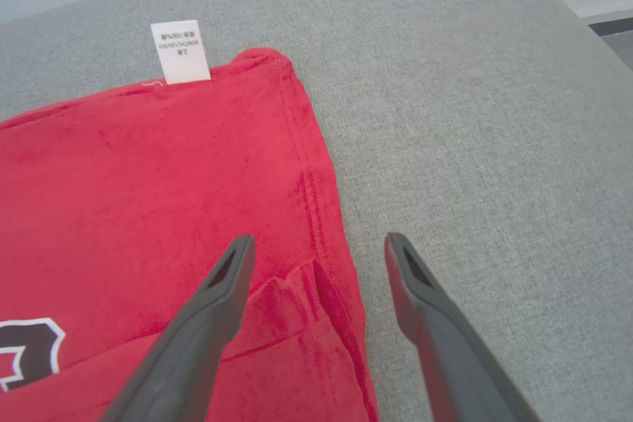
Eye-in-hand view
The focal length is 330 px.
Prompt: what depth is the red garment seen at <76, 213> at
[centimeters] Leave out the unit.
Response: 18.3

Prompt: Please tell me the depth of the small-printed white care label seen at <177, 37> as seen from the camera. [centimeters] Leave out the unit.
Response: 18.6

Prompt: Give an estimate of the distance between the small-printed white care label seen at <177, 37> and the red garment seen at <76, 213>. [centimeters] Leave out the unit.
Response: 11.7

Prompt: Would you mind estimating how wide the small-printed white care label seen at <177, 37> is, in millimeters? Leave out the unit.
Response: 27

